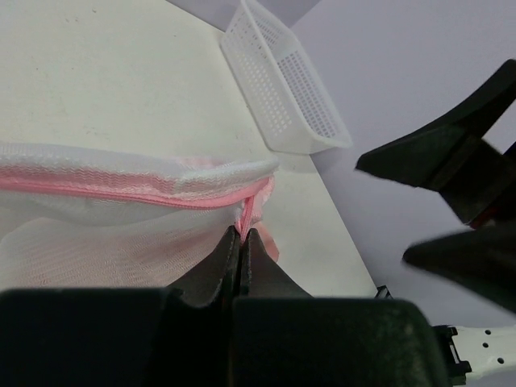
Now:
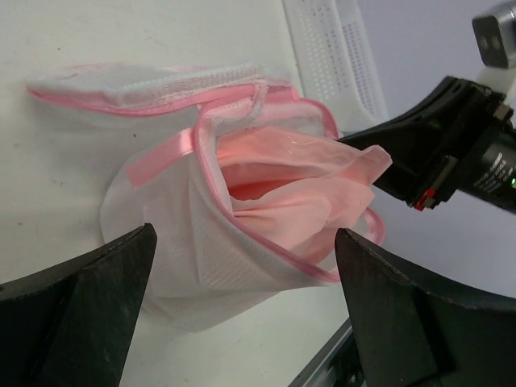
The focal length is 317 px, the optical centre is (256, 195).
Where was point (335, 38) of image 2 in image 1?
[275, 76]
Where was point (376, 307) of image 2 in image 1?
on the gripper
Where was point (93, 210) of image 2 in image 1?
hidden
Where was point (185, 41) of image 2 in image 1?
[125, 123]
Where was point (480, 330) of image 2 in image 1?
on the gripper
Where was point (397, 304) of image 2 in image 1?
on the gripper
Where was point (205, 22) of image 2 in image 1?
[144, 98]
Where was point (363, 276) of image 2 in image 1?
on the gripper
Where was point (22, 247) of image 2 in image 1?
out of view
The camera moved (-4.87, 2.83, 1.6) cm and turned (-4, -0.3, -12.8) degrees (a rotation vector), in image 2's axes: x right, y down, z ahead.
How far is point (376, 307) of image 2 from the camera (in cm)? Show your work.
Same point in image 1: it moves with the camera, so can't triangulate
Depth by eye ≈ 9.9 cm
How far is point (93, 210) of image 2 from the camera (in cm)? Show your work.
Same point in image 1: hidden, so can't triangulate
Depth by eye ≈ 22.1 cm
